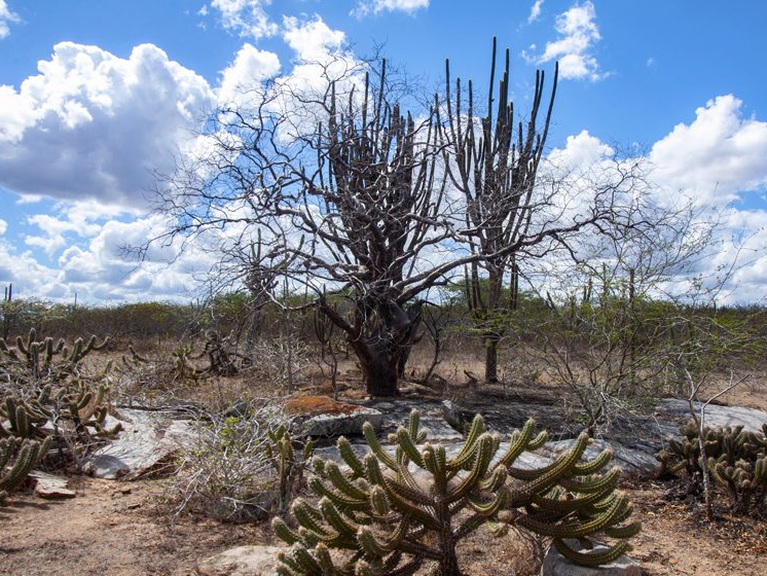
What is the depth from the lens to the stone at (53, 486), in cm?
525.0
